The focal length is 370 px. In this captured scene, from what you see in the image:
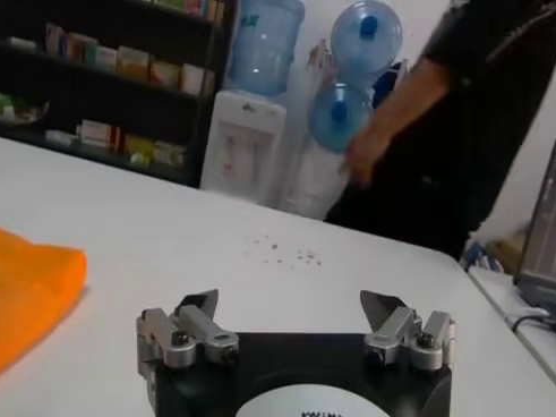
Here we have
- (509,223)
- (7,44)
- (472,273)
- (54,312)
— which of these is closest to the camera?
(54,312)

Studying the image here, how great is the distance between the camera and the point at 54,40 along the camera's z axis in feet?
5.701

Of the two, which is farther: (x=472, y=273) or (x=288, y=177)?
(x=288, y=177)

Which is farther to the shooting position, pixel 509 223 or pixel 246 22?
pixel 509 223

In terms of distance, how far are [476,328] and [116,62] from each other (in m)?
1.801

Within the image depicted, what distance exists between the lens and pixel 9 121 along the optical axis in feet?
5.519

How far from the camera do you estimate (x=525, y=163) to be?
1.916 metres

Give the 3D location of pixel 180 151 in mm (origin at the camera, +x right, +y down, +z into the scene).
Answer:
(-490, -286, 1852)

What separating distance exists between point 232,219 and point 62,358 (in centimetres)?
34.8

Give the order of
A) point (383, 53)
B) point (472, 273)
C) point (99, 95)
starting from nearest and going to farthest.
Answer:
1. point (472, 273)
2. point (383, 53)
3. point (99, 95)

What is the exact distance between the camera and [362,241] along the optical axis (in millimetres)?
657

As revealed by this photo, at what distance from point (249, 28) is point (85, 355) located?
144.0cm

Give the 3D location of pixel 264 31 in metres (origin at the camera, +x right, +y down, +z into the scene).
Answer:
(-0.055, -0.698, 1.460)

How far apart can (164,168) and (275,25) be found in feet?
2.675

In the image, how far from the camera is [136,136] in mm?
1868

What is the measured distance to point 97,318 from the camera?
33.4 cm

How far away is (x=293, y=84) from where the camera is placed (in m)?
1.701

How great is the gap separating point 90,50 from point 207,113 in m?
0.651

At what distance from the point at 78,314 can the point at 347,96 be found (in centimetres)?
136.0

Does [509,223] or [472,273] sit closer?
[472,273]

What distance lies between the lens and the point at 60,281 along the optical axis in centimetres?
32.9

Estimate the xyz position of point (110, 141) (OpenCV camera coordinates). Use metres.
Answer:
(-0.844, -0.338, 1.846)

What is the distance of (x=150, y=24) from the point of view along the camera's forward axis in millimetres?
1746
